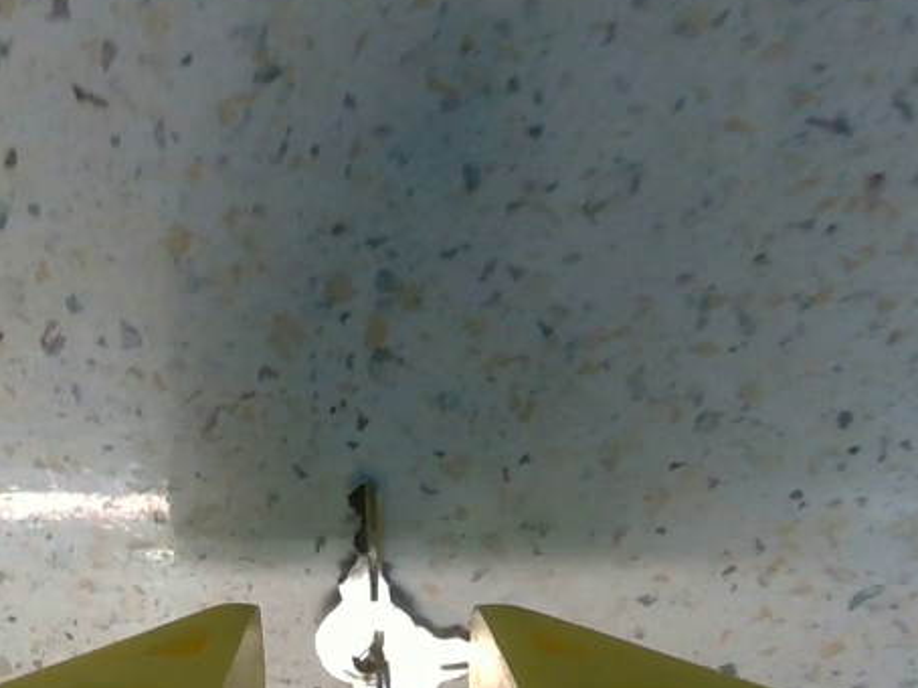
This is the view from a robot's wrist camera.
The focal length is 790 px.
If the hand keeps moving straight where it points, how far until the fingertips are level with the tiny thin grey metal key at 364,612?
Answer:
1.5cm
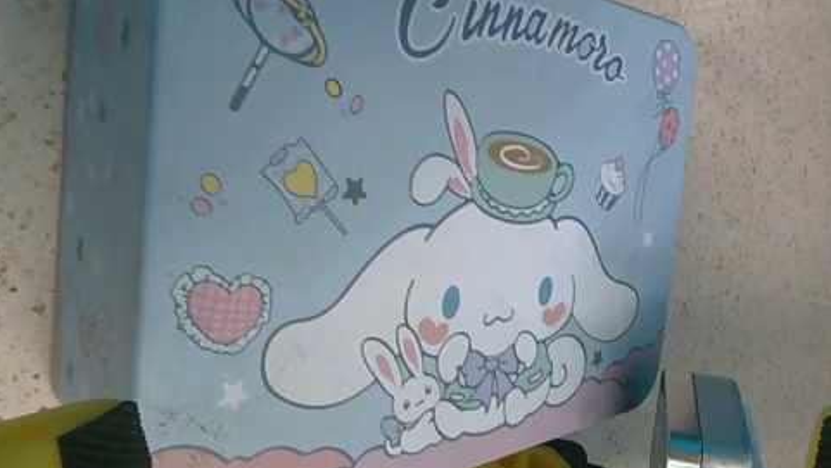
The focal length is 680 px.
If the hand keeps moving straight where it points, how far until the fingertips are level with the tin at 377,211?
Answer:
6.0cm
